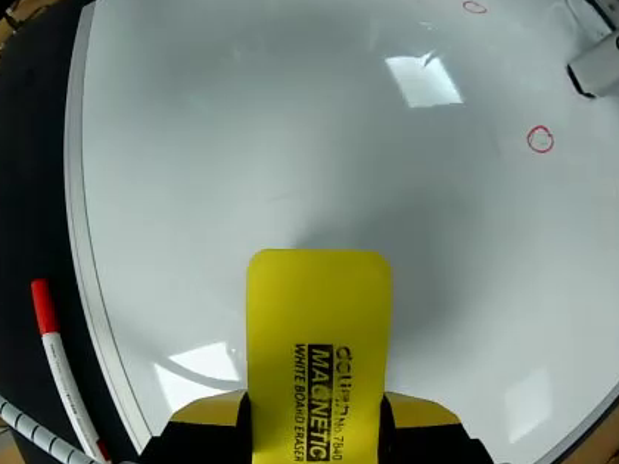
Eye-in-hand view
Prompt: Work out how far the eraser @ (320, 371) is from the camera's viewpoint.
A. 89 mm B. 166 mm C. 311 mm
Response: A

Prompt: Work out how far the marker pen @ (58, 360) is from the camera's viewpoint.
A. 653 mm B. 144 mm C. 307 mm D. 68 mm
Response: B

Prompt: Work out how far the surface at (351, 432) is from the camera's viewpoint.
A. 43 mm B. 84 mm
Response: B

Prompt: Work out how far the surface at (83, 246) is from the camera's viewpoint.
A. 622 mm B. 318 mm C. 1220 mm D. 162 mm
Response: D

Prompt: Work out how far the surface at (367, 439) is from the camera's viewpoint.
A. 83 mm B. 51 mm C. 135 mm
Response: A

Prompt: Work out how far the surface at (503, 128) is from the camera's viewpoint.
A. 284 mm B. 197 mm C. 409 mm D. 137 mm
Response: B

